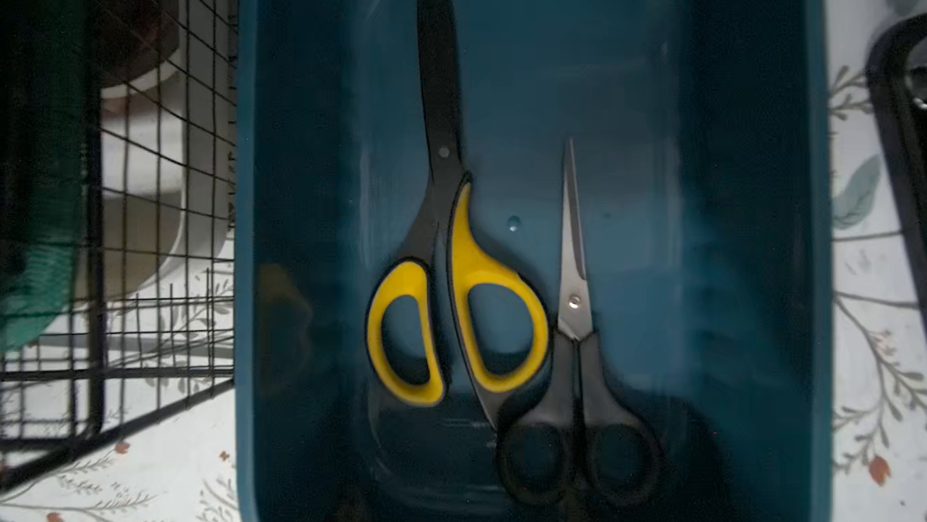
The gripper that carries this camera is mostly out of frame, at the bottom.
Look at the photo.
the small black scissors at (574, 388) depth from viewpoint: 18 centimetres
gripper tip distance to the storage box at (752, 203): 13 centimetres
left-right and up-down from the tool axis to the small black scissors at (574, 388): right 3 centimetres; down 4 centimetres
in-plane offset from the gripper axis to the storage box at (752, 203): right 9 centimetres; up 3 centimetres
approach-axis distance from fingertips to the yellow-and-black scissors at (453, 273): 10 centimetres
